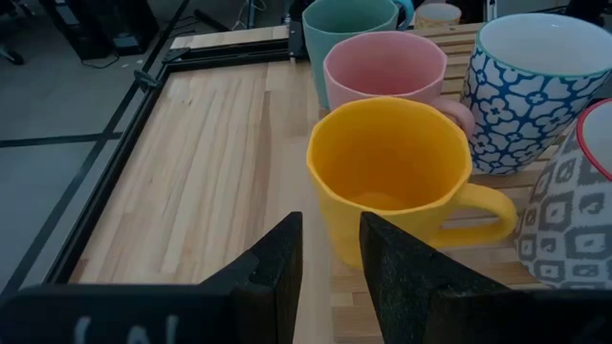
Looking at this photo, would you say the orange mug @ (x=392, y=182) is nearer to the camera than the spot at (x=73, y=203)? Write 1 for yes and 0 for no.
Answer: 1
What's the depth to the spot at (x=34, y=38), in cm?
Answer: 382.9 centimeters
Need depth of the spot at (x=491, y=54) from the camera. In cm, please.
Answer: 20.3 centimeters
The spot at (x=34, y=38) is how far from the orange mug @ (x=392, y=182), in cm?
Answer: 528.6 centimeters
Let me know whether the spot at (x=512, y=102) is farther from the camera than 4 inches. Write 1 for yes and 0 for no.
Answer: 1
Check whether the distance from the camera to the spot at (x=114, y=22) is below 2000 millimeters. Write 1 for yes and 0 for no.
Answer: 0
